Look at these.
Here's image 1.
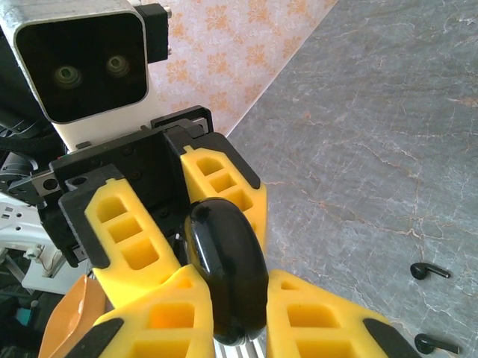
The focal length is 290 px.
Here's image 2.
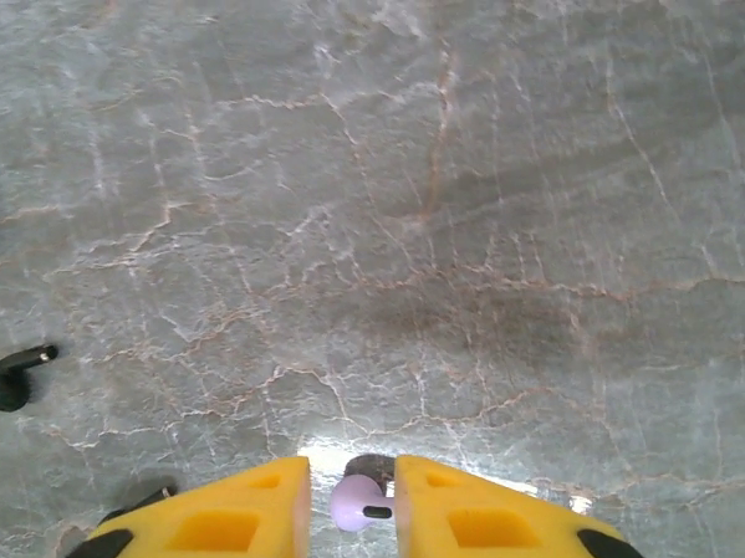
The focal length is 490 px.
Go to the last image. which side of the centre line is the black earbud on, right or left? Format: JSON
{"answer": "left"}
